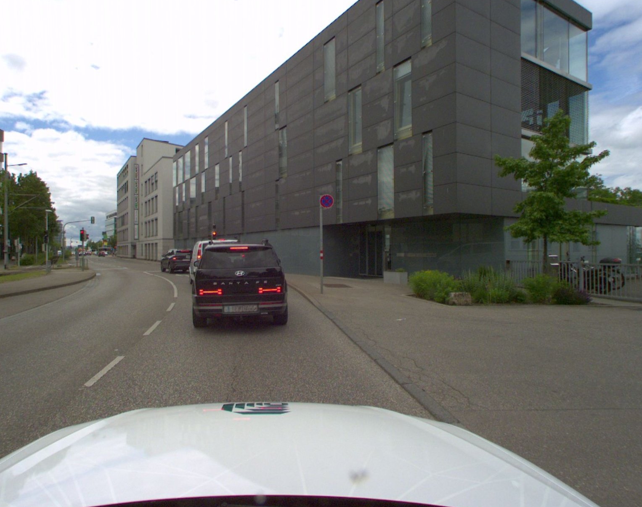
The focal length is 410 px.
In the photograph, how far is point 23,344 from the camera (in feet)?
20.5

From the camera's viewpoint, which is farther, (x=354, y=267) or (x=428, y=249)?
(x=354, y=267)

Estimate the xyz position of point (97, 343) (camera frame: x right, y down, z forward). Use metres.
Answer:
(-3.78, 1.51, 6.38)

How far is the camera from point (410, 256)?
21.4m

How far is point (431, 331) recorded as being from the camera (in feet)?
24.5

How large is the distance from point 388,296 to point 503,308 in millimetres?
2972

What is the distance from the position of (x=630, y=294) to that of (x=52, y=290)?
21.4m

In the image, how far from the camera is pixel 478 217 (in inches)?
740

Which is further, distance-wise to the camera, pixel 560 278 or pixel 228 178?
pixel 228 178

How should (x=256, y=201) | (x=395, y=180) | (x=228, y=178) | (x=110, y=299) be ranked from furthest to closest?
(x=228, y=178), (x=256, y=201), (x=395, y=180), (x=110, y=299)

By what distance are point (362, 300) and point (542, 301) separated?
16.1ft

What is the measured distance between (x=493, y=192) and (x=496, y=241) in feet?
7.40

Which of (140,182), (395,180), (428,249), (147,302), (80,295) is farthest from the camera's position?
(140,182)

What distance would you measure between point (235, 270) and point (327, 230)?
1575cm

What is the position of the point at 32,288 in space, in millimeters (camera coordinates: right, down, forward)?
(-11987, 1438, 15192)

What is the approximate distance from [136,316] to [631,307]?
41.4ft

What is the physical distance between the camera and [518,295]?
42.6ft

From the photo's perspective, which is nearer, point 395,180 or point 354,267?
point 395,180

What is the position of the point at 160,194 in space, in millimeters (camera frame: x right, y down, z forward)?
(-23046, -8346, 55126)

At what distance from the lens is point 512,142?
1794 centimetres

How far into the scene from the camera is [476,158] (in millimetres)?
16288

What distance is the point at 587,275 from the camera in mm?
14805

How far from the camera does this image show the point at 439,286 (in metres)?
11.9
